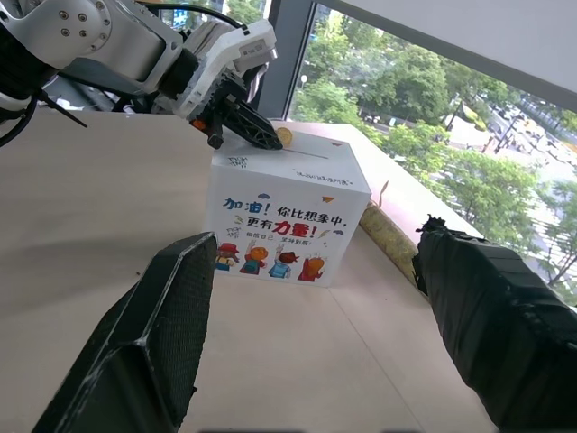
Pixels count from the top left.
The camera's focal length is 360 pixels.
Please state where the gold coin is relative to the camera as three numbers (x, y, z) in cm, using axes x right, y down, z forward. [0.3, -8.9, 41.5]
